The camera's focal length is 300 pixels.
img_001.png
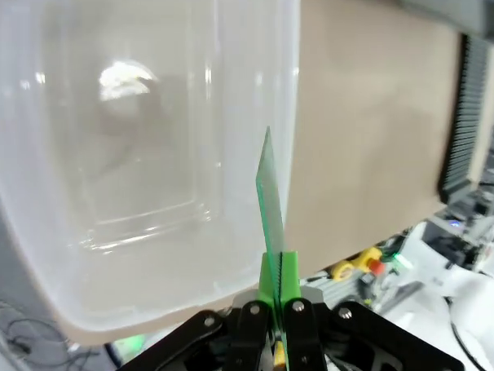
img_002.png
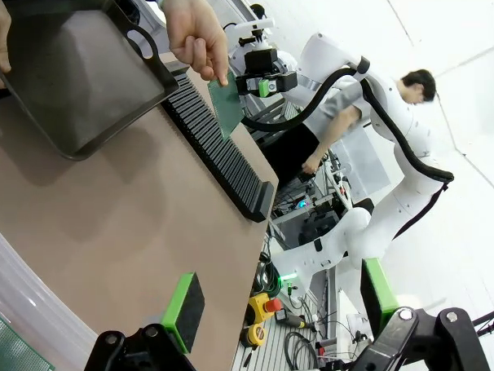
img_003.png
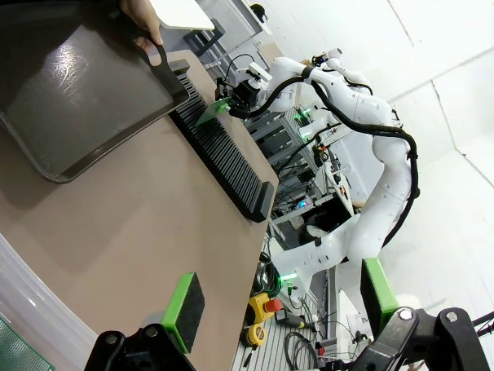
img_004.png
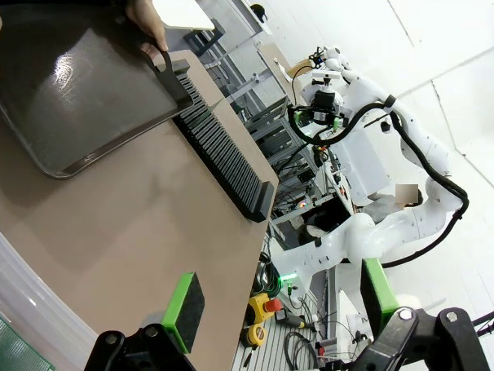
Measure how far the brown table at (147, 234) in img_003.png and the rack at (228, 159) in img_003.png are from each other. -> 15.0 inches
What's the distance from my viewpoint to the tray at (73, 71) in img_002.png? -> 16.7 inches
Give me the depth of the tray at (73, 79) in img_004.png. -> 15.3 inches
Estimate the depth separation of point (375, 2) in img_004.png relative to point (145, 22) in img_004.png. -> 100.5 inches
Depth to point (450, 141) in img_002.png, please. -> 148.8 inches
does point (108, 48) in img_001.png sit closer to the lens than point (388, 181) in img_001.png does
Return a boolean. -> true
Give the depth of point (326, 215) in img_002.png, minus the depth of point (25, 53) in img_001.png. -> 128.6 inches
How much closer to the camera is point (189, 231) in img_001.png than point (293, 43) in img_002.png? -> 128.2 inches
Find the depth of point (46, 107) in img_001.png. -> 8.5 inches
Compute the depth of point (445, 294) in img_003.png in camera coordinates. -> 83.5 inches
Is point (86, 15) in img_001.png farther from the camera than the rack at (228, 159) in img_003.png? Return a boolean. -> false
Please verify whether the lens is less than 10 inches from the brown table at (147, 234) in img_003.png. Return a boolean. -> false
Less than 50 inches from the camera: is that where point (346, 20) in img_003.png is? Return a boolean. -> false
